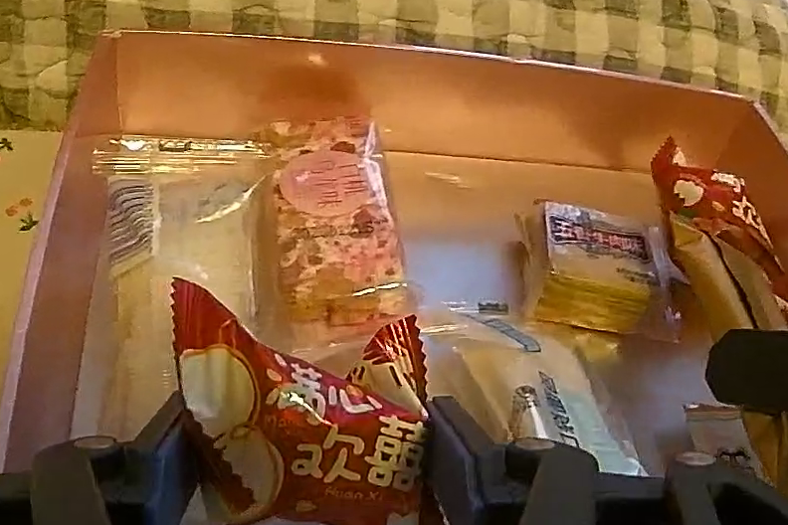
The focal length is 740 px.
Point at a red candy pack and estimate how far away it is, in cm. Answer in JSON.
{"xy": [299, 442], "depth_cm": 12.3}
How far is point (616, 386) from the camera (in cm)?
18.7
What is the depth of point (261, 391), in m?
0.125
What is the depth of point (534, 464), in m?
0.101
